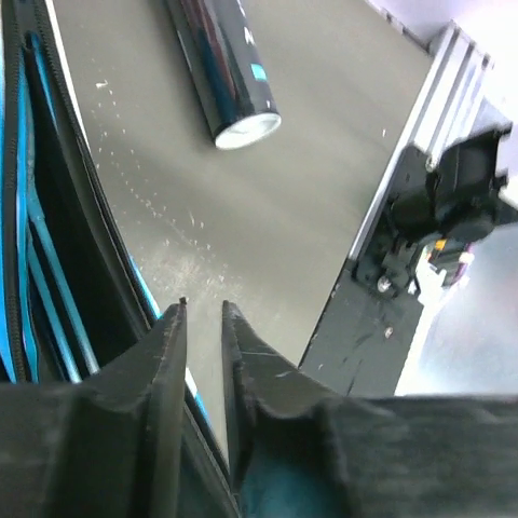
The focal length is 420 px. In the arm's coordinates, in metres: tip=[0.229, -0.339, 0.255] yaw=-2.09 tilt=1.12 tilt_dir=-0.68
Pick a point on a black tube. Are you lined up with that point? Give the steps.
Black tube: pixel (217, 40)
Where the gripper would land, going straight down: (118, 339)
Offset right in the picture ~ 0.070 m
Offset up in the picture ~ 0.274 m
Picture right, in the arm's axes = (cos(yaw), sin(yaw)) = (cos(-2.09), sin(-2.09)) = (-0.496, -0.868)
Picture up, in the arm's axes = (-sin(yaw), cos(yaw)) = (0.868, -0.496)
Move = offset right * picture right + offset up * picture up = 0.070 * (-0.496, -0.868) + 0.274 * (0.868, -0.496) = (0.203, -0.197) m
Goal = tip + move = (0.229, -0.339) + (0.203, -0.197) = (0.432, -0.536) m
Distance to move = sqrt(0.203**2 + (-0.197)**2) = 0.283 m
Lined up (within 0.02 m)? 0.283 >= 0.02, so no
